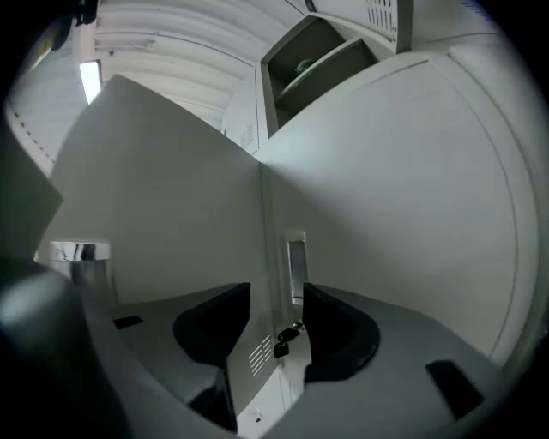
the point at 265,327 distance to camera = 171 mm
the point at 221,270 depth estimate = 131 mm
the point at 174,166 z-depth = 97 mm
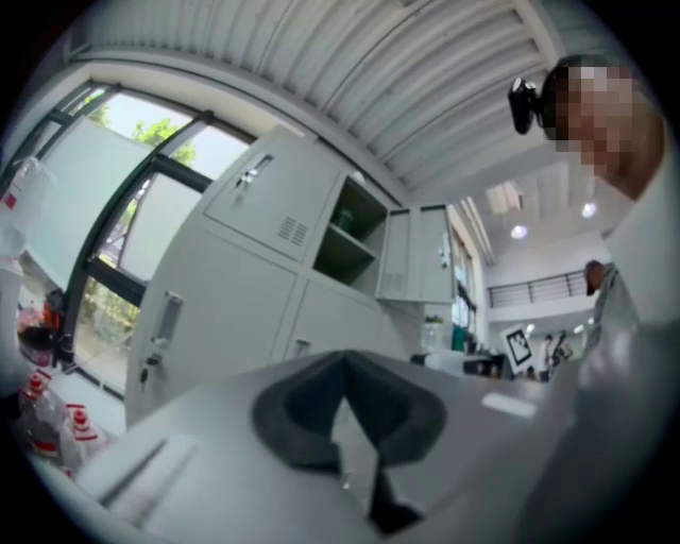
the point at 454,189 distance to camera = 1221 mm
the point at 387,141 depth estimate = 1236 mm
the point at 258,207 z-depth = 359 mm
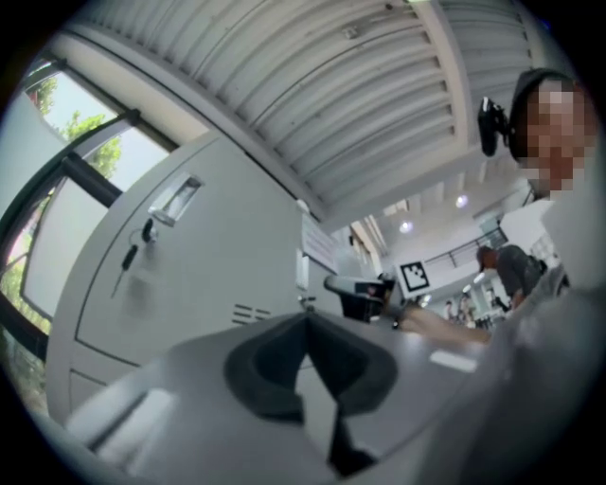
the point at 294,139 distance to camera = 1162 mm
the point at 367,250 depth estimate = 6105 mm
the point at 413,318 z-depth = 196 mm
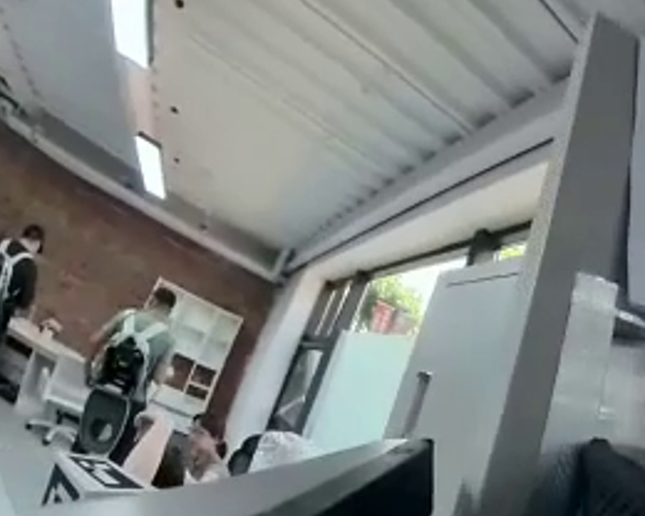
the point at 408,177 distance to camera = 2236 mm
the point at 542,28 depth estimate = 1042 mm
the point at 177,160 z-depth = 3937 mm
